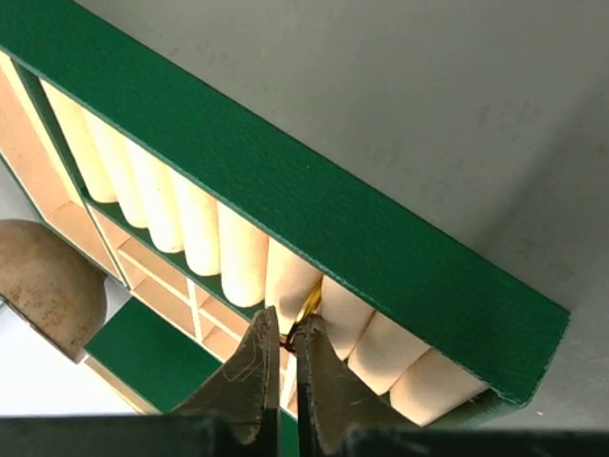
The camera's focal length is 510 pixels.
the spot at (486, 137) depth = 9.0cm
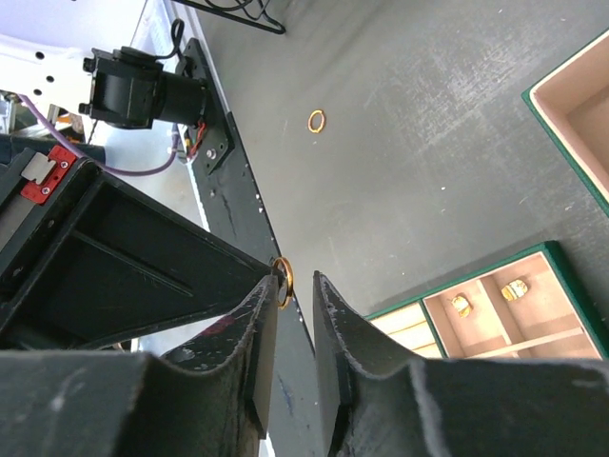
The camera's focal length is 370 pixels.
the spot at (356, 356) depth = 7.3cm
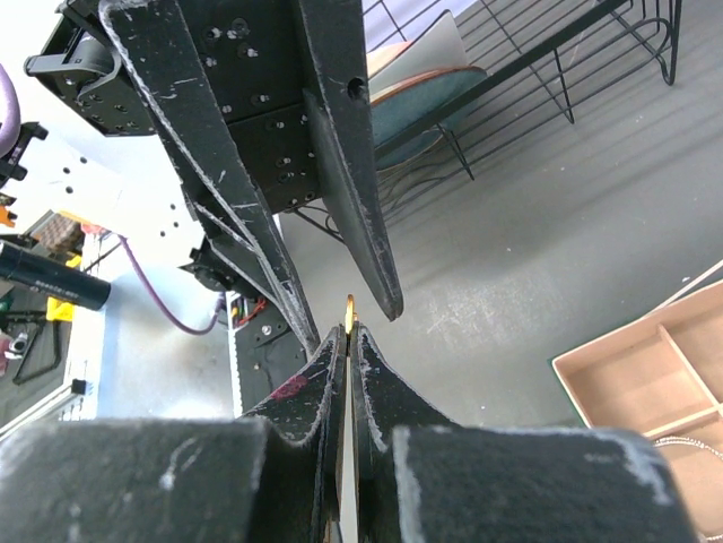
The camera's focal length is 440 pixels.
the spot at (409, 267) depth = 54.5cm
